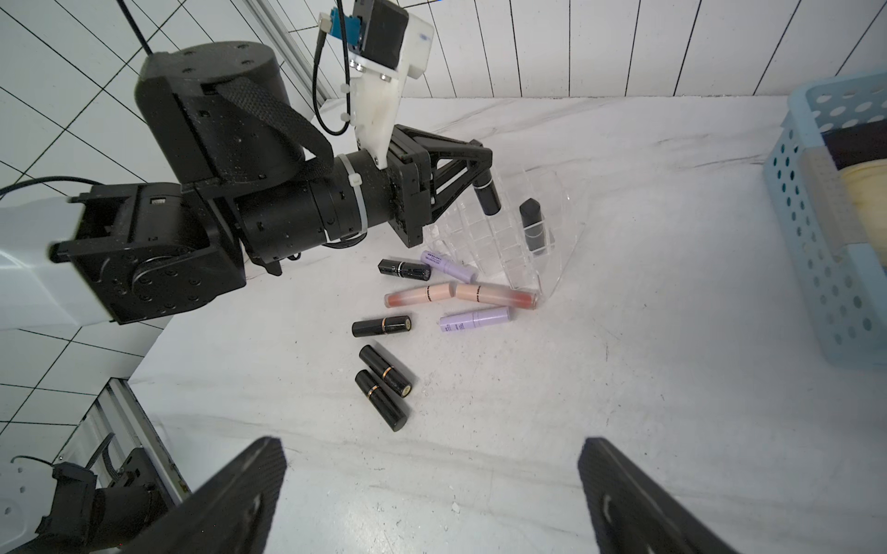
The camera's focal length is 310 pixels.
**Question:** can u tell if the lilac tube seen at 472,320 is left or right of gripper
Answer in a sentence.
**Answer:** Relative to my fingers, the lilac tube seen at 472,320 is on my right.

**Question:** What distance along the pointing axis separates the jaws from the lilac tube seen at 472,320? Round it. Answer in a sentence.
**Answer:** Counting only the direction the gripper points, the lilac tube seen at 472,320 is ahead of the jaw tips by 0.24 m.

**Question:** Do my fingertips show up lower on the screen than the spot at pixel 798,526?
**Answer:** No.

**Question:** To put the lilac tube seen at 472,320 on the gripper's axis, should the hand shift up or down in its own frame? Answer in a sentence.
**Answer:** For pointing at the lilac tube seen at 472,320, the required vertical shift in the tool frame is down.

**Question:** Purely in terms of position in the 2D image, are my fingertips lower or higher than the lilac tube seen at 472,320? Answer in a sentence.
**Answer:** In the 2D image, the fingertips appear lower than the lilac tube seen at 472,320.

